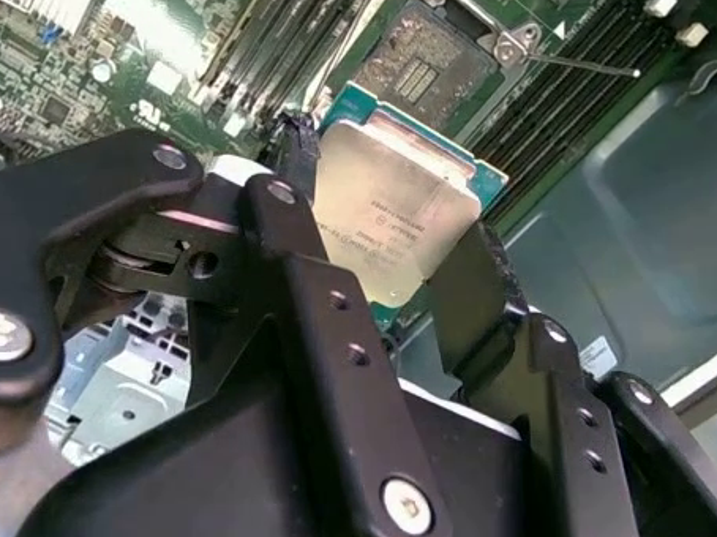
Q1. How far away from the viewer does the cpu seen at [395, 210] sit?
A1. 15.3 cm

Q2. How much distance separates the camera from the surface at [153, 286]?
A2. 10.6 cm

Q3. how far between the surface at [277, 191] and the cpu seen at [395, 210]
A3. 4.7 cm

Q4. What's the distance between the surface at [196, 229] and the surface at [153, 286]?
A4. 1.3 cm

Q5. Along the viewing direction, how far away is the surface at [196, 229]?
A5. 10.3 cm

